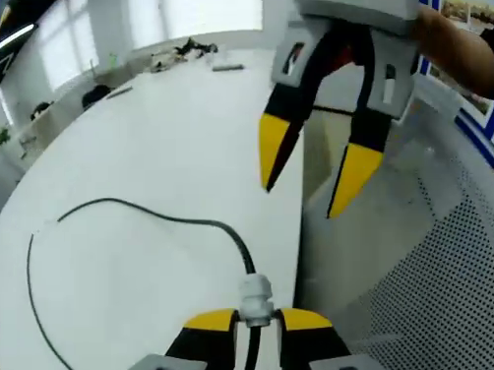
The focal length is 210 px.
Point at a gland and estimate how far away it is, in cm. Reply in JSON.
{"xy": [255, 296], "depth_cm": 11.0}
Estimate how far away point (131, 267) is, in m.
0.274
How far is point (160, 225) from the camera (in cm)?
32.0
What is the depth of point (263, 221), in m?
0.321
